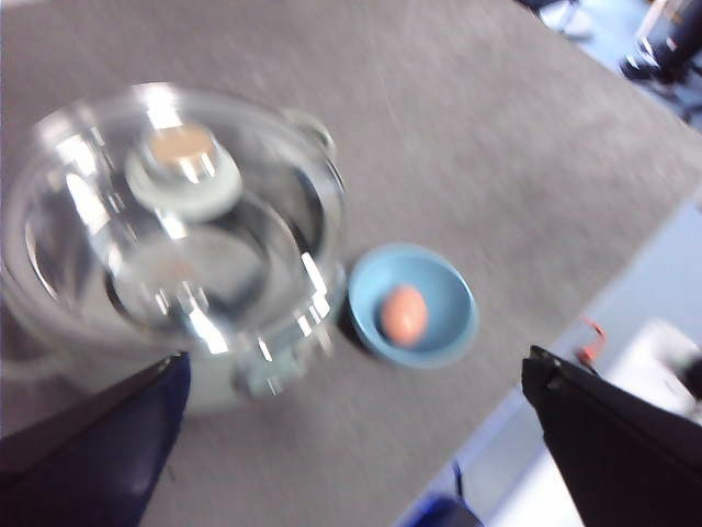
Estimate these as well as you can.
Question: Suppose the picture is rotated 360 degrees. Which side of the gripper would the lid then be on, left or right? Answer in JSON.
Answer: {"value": "left"}

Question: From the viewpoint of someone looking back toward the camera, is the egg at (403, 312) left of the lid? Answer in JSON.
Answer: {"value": "yes"}

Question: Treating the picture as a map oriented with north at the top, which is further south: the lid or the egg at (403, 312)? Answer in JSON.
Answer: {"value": "the egg"}

